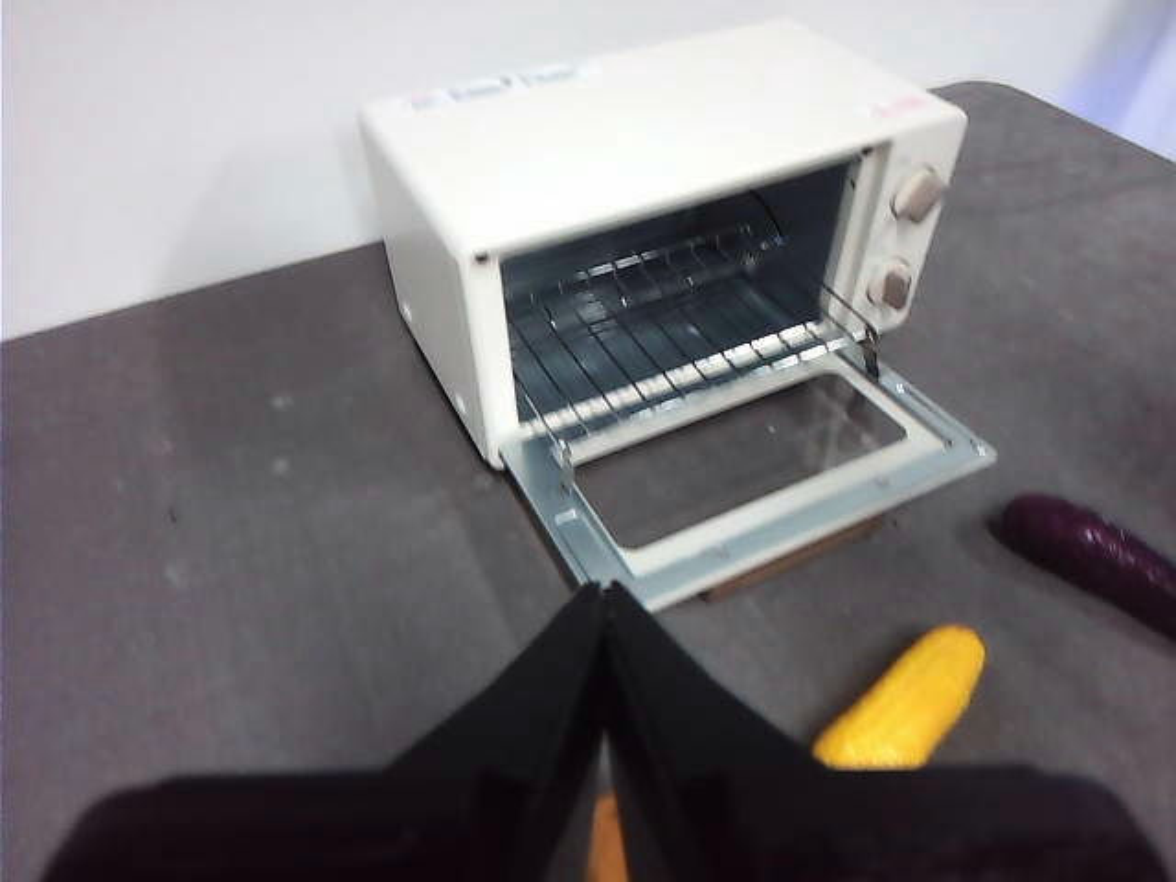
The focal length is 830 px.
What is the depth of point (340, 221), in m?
0.816
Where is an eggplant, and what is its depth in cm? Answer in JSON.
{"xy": [1059, 533], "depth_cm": 51.9}
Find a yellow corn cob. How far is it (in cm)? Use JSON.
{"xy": [901, 721], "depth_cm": 42.5}
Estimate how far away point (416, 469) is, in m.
0.614
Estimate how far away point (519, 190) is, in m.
0.486
